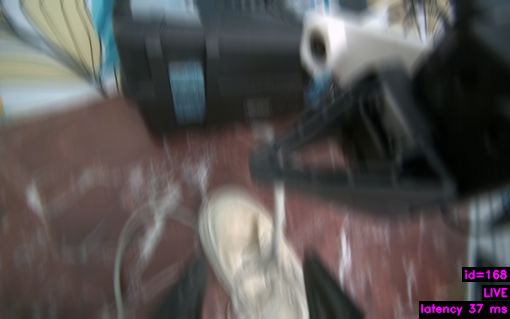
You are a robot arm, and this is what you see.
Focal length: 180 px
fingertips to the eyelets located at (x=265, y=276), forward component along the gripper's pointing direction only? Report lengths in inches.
2.4

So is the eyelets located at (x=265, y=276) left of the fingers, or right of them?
right

